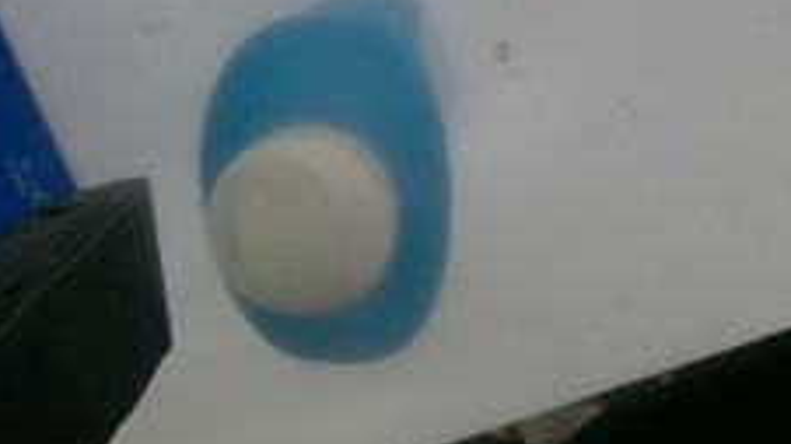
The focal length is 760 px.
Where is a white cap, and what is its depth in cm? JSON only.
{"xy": [302, 201], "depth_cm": 12.6}
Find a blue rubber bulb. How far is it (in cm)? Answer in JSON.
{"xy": [323, 131], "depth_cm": 13.1}
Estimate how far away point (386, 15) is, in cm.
30.9
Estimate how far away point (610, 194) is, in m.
0.327
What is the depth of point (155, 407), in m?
0.345
